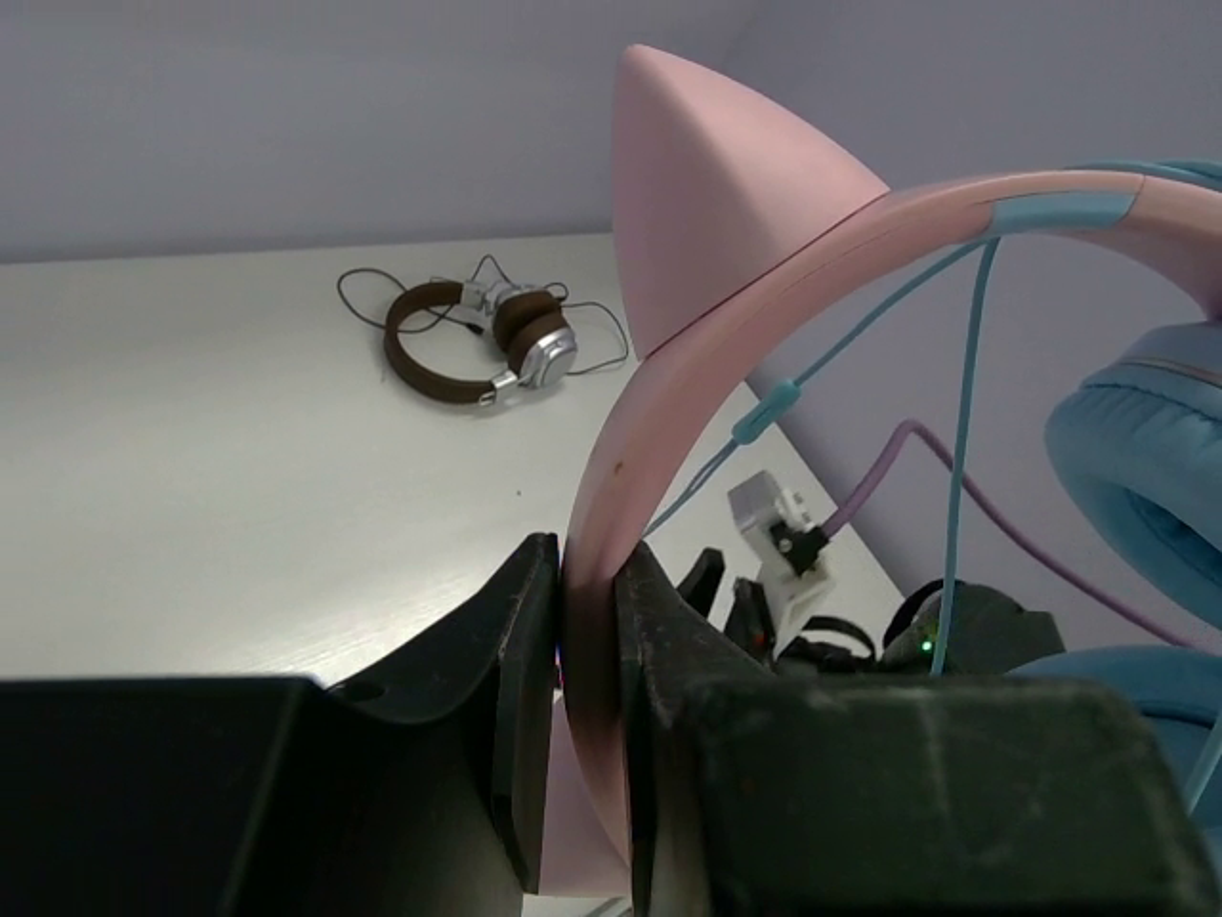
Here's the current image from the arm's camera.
Suppose I flip the picture like a mirror. Where does the headphones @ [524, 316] land relative to the pink cat-ear headband: right or left?

right

Coming at the headphones from the same side as the pink cat-ear headband: is that the left or right in the camera image?

right

